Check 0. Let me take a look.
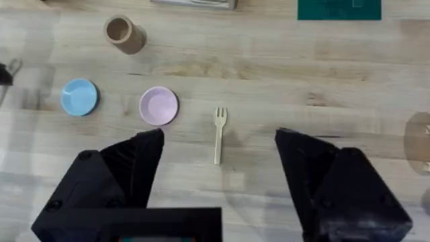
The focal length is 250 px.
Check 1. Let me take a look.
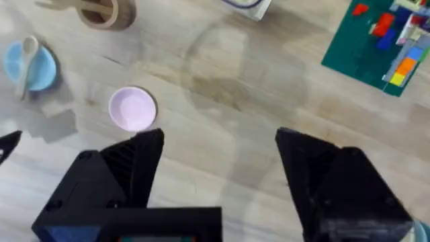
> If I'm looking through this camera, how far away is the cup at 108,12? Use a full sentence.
The camera sees the cup at 108,12 at a depth of 35.6 cm.
